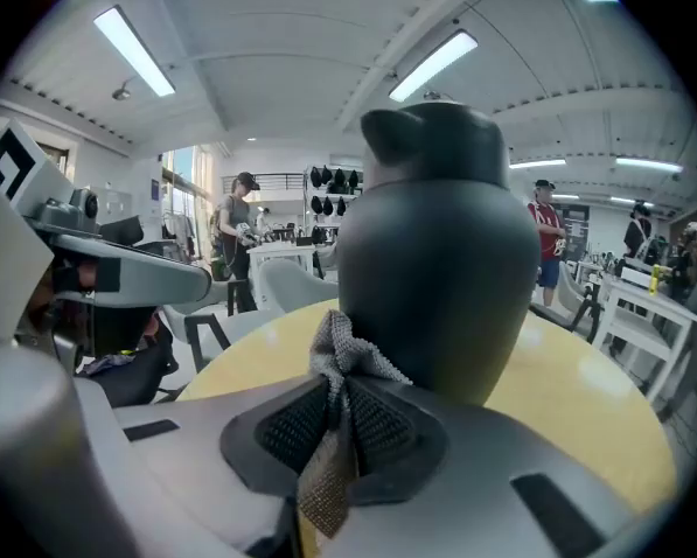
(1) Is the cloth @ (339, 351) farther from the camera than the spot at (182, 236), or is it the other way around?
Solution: spot at (182, 236)
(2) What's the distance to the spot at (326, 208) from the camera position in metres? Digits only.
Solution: 2.41
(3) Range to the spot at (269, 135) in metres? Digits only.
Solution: 2.35
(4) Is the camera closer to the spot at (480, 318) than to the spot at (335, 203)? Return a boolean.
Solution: true
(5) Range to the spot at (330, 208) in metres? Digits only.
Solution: 2.43
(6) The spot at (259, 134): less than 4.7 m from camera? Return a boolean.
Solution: true
